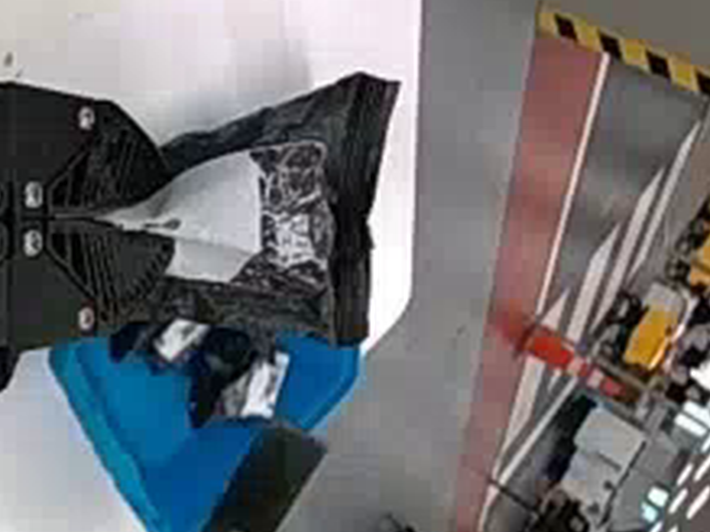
**Question:** I need to know which of the point at x=562, y=475 and the point at x=228, y=4 is farther from the camera.
**Answer:** point at x=562, y=475

**Question:** Between the point at x=487, y=115 and the point at x=361, y=455, which is at greater depth?
**Answer:** point at x=361, y=455

**Question:** Give me the range from the camera to the point at x=458, y=202. I need it in meters. Number only.
**Answer:** 2.95

**Question:** The point at x=607, y=124 is how far from the camera? I need it in meters. Number only.
**Answer:** 4.16

**Question:** What's the length of the vector from the point at x=487, y=115 to the point at x=666, y=481? I need it in meters. Number only.
**Answer:** 6.51

**Question:** What's the depth of the point at x=666, y=481 in this frame? I need it in meters. Number only.
**Answer:** 7.73

